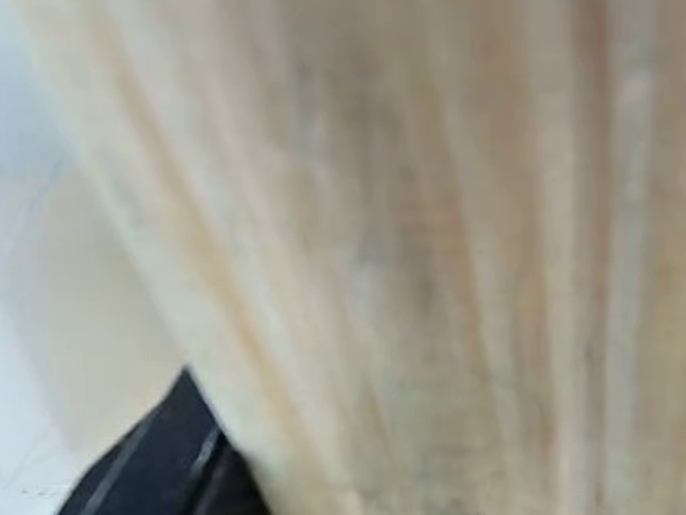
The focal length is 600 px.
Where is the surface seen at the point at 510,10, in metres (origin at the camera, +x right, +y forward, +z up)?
(0.016, 0.057, 0.024)

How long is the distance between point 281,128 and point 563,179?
3.0 cm

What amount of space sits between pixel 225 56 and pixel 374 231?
23 millimetres

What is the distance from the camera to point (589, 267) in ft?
0.204

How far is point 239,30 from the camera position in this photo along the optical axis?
64mm

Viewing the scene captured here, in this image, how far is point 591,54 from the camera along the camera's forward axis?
0.056m

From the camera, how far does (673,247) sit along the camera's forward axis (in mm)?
60

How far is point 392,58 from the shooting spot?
61 mm

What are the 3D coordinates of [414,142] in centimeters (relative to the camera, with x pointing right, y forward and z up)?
(0.7, 6.3, 1.2)

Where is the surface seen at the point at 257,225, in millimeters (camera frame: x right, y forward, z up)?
(-9, 71, 4)

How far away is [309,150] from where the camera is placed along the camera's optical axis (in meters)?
0.066

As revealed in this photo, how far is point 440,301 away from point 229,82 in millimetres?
32

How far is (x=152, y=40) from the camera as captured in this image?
0.068 meters

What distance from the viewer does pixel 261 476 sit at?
69 mm

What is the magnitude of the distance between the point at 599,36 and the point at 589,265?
0.024 metres

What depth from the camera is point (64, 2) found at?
0.233 ft

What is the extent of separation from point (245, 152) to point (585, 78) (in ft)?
0.120
